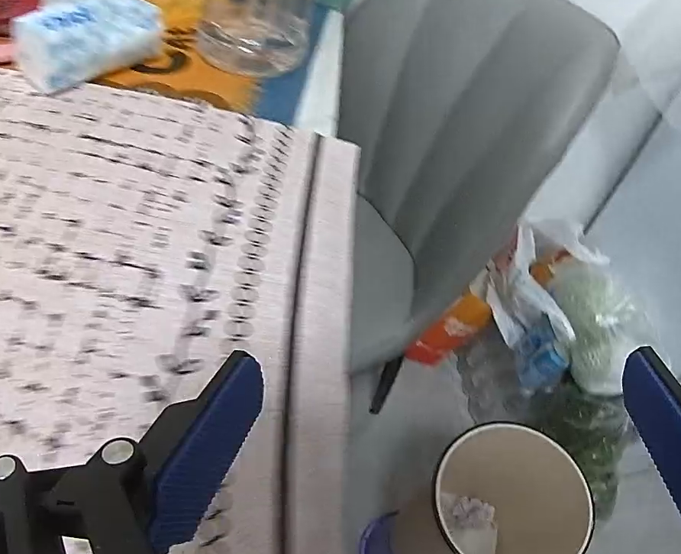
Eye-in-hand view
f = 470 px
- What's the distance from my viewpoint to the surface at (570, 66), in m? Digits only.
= 0.486
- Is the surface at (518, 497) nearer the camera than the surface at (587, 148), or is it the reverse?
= surface at (518, 497)
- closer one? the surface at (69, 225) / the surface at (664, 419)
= surface at (664, 419)
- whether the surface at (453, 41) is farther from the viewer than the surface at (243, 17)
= Yes
